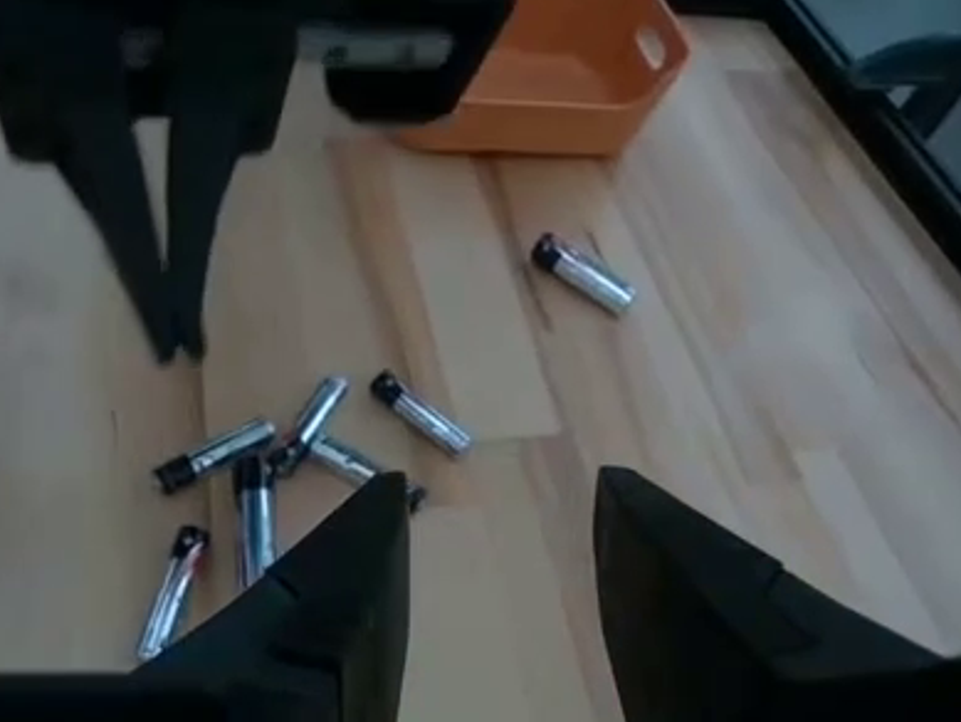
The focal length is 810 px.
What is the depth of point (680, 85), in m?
0.48
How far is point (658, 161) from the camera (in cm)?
43.2
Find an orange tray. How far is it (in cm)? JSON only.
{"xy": [589, 53], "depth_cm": 46.1}
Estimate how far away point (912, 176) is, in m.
0.45
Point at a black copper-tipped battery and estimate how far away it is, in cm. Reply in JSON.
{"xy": [562, 260], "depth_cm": 35.9}
